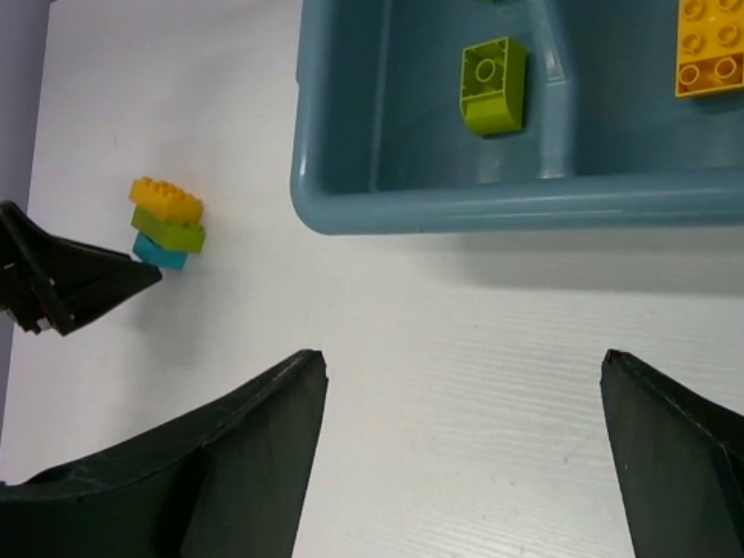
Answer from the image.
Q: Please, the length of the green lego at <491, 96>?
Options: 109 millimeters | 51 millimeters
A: 51 millimeters
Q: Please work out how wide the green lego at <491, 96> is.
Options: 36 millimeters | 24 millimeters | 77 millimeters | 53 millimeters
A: 36 millimeters
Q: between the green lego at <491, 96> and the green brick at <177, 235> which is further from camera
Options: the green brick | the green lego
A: the green brick
